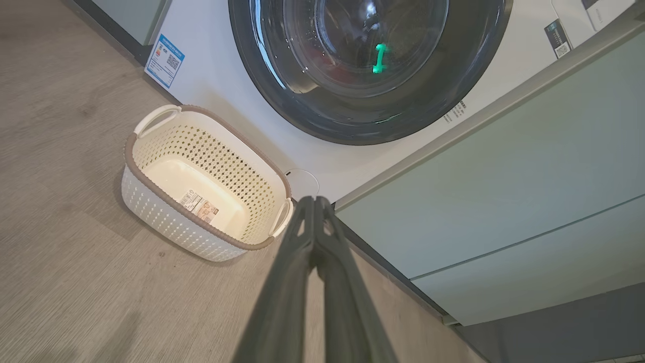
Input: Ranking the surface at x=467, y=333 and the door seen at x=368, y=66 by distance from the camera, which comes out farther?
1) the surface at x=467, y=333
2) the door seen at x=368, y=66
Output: 1) the surface at x=467, y=333
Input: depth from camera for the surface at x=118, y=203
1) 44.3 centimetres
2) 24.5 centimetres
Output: 1) 44.3 centimetres
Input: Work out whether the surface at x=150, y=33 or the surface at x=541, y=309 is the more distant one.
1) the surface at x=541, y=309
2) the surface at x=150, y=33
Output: 1) the surface at x=541, y=309
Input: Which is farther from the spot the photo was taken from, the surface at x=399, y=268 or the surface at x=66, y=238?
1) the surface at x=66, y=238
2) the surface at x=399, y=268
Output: 2) the surface at x=399, y=268
